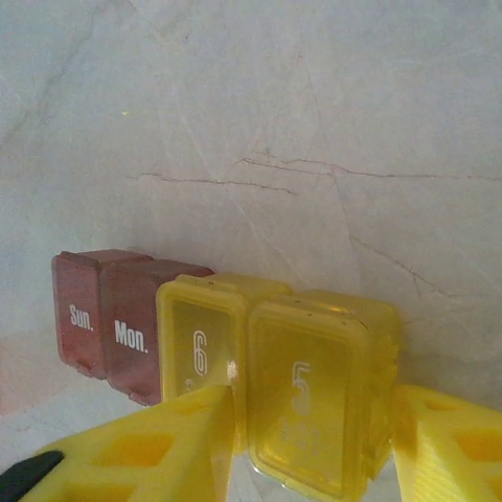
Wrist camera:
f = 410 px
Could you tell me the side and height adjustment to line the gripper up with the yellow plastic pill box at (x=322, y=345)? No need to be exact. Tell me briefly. Approximately 0 cm right and 2 cm up.
